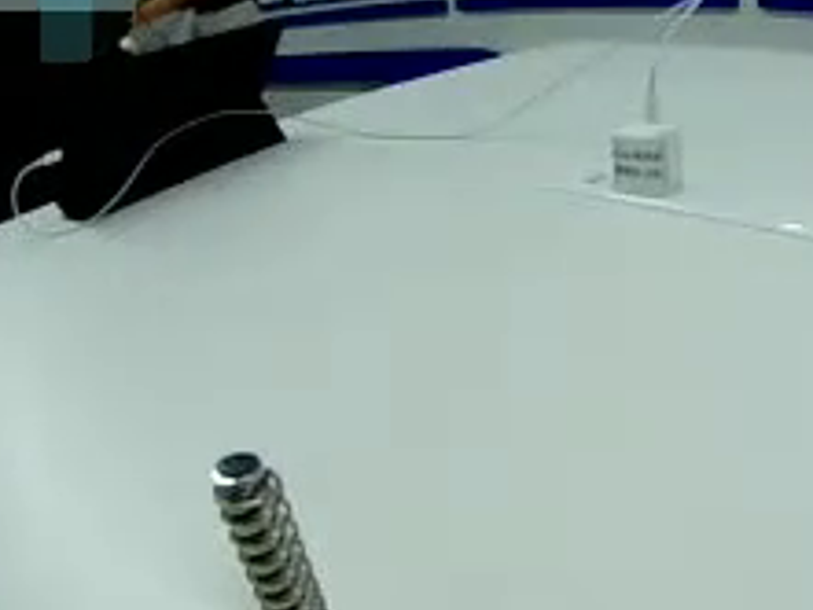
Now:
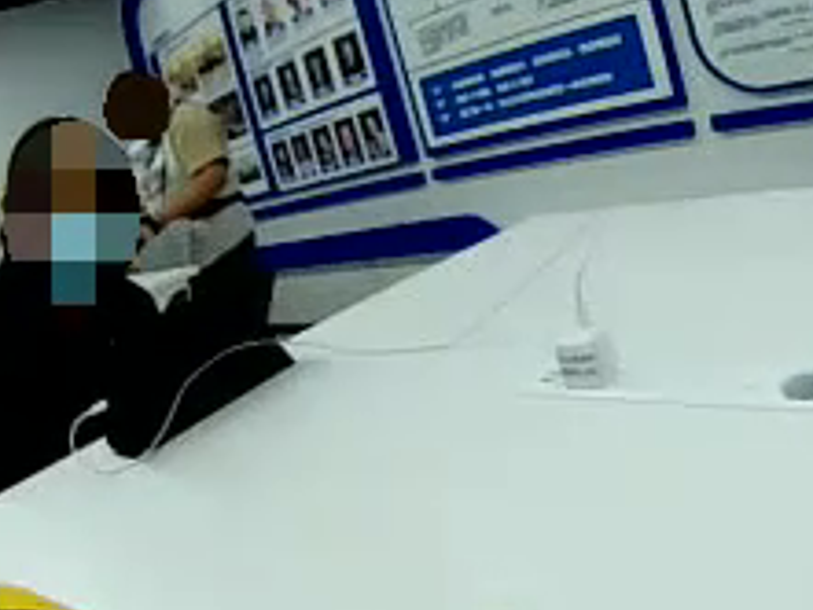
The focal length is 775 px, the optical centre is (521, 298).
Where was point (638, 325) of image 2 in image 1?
[707, 141]
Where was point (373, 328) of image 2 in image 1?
[382, 114]
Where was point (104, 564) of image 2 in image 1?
[29, 339]
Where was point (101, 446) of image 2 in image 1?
[50, 210]
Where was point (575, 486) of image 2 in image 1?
[636, 301]
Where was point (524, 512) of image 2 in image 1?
[567, 322]
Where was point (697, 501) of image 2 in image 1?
[803, 342]
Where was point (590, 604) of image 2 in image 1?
[668, 454]
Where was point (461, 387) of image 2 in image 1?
[485, 179]
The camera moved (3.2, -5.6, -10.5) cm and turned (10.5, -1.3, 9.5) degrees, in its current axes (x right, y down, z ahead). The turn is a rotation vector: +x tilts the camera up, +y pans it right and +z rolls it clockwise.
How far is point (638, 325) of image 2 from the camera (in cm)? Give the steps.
Same point in image 1: (707, 141)
Lens distortion: small
Without the rotation = (707, 141) rotated by (-10.5, 1.3, -9.5) degrees = (705, 255)
Disparity in y = 255 - 325 = -70 px
Pixels from centre = 255 - 298 = -43 px
Depth = (focal length · move down - pixels from centre · move ahead) / disparity = (775 · (-5.6) - (-43) · (-10.5)) / (-70) = (-4340 - 451.5) / (-70) = -4791.5 / (-70) = 68.5 cm
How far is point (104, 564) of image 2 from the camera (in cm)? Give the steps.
Same point in image 1: (29, 339)
Lens distortion: too large to triangulate
Depth by eye ≈ 47.6 cm
